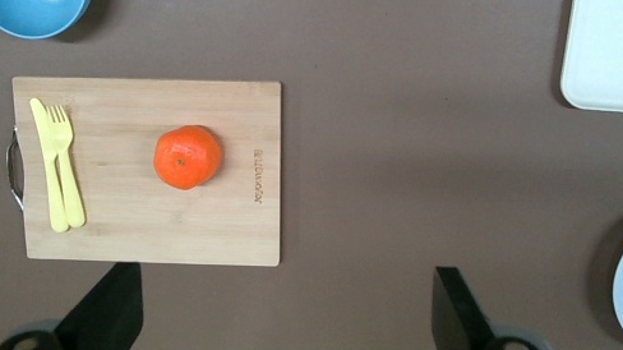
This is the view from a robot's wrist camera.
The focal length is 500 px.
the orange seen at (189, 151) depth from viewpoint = 0.558 metres
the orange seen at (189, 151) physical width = 0.078 metres
